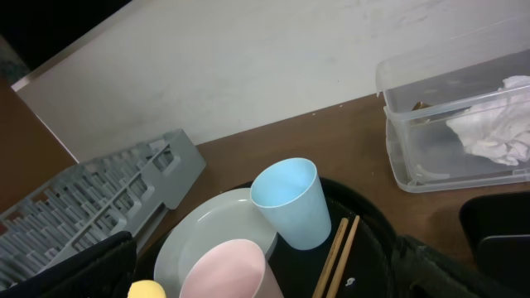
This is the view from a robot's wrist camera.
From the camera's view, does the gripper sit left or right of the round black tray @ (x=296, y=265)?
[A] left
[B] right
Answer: [A] left
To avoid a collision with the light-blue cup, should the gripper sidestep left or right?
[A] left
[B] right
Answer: [A] left
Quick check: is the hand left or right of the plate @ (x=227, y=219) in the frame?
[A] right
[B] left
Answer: [A] right
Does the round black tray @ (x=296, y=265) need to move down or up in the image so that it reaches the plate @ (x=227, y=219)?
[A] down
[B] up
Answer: [B] up
